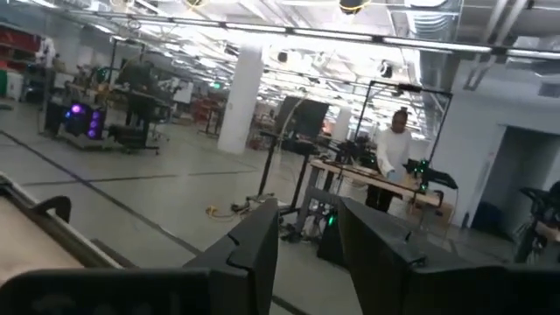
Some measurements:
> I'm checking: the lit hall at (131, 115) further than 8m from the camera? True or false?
False
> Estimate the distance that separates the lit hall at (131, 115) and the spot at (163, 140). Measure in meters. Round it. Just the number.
1.0
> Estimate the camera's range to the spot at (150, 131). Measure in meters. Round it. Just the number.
4.8
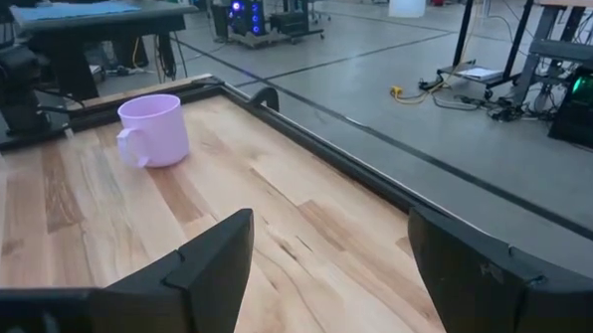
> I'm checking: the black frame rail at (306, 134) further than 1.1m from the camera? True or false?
False
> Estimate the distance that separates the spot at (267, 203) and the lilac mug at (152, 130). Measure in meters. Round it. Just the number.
0.2
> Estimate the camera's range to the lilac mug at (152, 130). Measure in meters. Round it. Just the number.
0.5
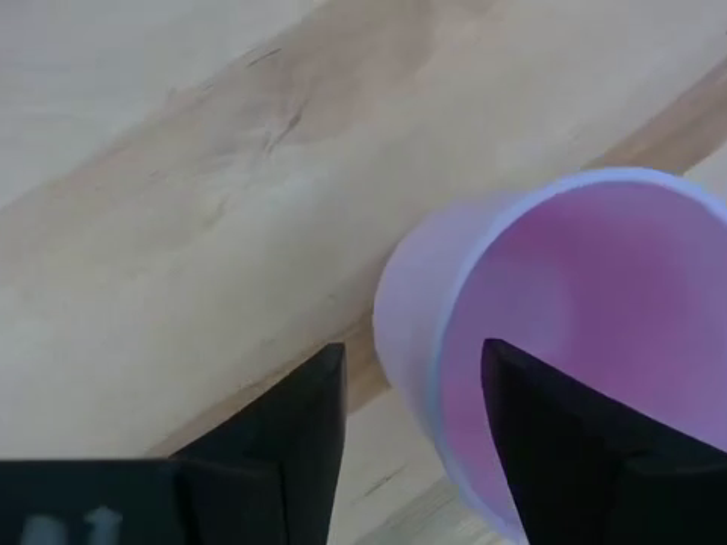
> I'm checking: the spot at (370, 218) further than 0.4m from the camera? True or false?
False
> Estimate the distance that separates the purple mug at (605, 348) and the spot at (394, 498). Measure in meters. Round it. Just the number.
0.1
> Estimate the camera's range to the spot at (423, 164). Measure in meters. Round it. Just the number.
0.2
